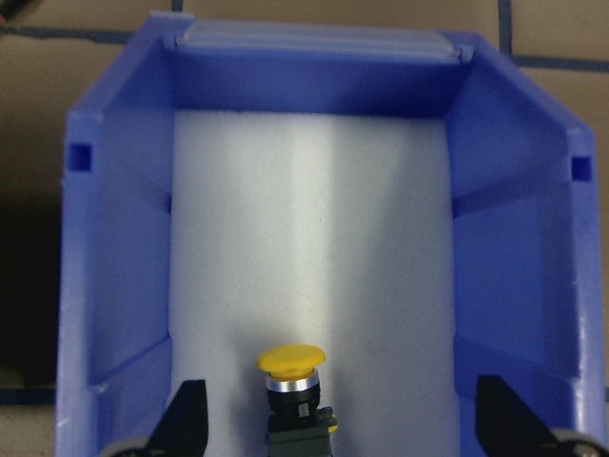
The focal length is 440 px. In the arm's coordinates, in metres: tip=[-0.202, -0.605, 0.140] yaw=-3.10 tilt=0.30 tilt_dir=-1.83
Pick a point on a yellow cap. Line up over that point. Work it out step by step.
Yellow cap: pixel (292, 362)
Going straight down, the gripper lands at: (316, 361)
Error right in the image ~ -0.013 m
Error up in the image ~ 0.001 m
Image right, in the arm's axes = (cos(yaw), sin(yaw)) = (cos(-3.10), sin(-3.10)) = (-0.999, -0.042)
Image up, in the arm's axes = (-sin(yaw), cos(yaw)) = (0.042, -0.999)
Move = error right * image right + error up * image up = -0.013 * (-0.999, -0.042) + 0.001 * (0.042, -0.999) = (0.013, 0.000) m
New position = tip + move = (-0.202, -0.605) + (0.013, 0.000) = (-0.189, -0.605) m
Distance to move = sqrt(0.013**2 + 0.000**2) = 0.013 m
Lined up before moving (within 0.02 m)? 0.013 < 0.02, so yes
